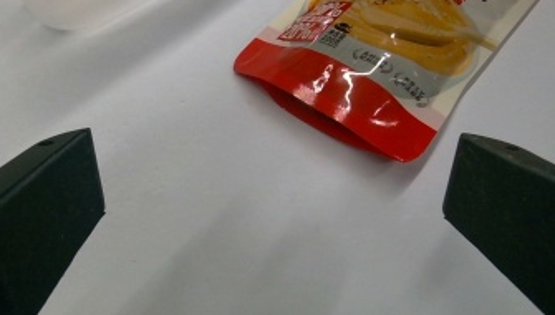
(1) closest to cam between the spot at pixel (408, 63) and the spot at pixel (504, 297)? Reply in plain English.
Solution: Of the spot at pixel (408, 63) and the spot at pixel (504, 297), the shallower in depth is the spot at pixel (504, 297).
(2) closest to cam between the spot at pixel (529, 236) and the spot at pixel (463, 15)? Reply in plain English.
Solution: Of the spot at pixel (529, 236) and the spot at pixel (463, 15), the shallower in depth is the spot at pixel (529, 236).
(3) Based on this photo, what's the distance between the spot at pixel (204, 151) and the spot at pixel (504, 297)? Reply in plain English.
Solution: As the crow flies, the spot at pixel (204, 151) to the spot at pixel (504, 297) is 116 mm.
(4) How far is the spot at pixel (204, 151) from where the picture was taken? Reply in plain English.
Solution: The range from the camera to the spot at pixel (204, 151) is 148 mm.
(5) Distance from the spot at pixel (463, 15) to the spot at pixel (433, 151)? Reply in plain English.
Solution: The spot at pixel (433, 151) and the spot at pixel (463, 15) are 63 mm apart.
